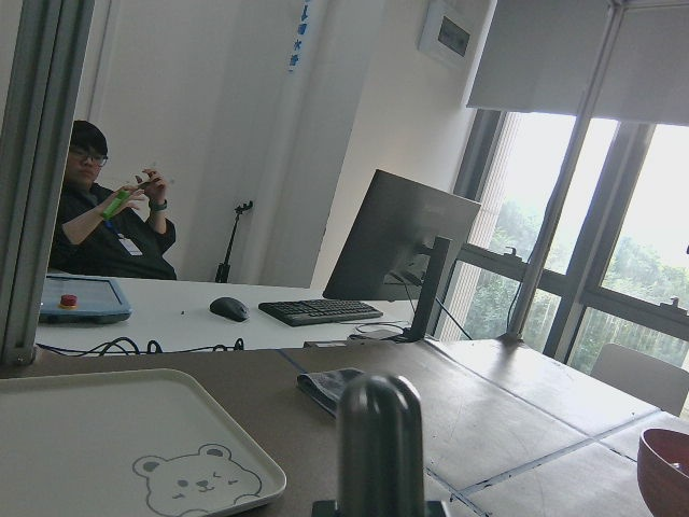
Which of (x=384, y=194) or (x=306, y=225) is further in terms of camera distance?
(x=306, y=225)

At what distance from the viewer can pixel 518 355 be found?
1.269m

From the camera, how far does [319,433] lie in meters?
0.627

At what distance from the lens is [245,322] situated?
1.294m

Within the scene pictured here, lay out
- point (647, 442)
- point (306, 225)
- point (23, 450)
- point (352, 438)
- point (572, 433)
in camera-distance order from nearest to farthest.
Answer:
point (352, 438)
point (23, 450)
point (647, 442)
point (572, 433)
point (306, 225)

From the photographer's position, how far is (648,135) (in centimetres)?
253.5

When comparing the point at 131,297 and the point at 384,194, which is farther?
the point at 131,297

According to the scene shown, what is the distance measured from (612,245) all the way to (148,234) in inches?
90.50

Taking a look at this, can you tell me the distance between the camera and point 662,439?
684 millimetres

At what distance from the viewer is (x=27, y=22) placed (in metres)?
0.506

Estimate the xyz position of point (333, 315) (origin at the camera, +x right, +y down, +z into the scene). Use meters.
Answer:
(-0.036, 0.163, 1.518)

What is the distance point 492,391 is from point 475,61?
2.536 meters

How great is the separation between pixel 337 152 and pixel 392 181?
1.472m

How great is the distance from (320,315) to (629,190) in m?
1.971

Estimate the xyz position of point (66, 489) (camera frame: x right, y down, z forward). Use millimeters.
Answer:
(-237, 194, 423)

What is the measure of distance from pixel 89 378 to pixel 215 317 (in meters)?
0.675

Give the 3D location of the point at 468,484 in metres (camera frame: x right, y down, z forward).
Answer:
(0.149, 0.269, 0.604)

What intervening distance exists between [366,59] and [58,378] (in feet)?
7.321

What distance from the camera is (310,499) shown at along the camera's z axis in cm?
49.7

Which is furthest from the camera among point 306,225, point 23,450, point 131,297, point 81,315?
point 306,225

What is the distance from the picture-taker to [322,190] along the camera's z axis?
2.622 m

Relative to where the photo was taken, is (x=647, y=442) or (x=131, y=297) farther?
(x=131, y=297)

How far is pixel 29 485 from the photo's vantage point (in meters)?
0.417
